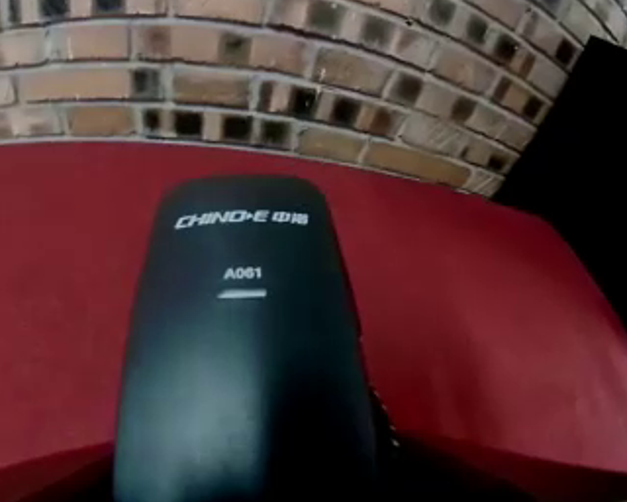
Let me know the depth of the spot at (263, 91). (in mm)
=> Looks like 396 millimetres.
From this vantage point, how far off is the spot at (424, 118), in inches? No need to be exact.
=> Maybe 18 inches.
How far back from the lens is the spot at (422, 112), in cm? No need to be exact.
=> Roughly 46 centimetres.
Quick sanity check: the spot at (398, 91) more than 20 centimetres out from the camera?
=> yes
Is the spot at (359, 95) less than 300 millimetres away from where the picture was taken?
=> no
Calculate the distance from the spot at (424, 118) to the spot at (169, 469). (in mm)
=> I get 539 millimetres.
